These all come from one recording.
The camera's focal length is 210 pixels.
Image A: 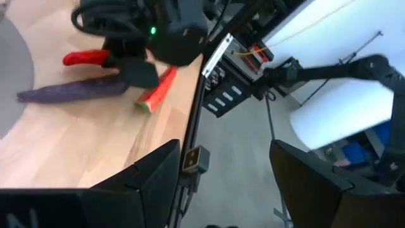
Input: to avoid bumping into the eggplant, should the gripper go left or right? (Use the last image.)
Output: right
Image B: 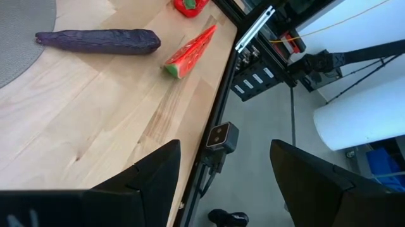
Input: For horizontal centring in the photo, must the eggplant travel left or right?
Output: right
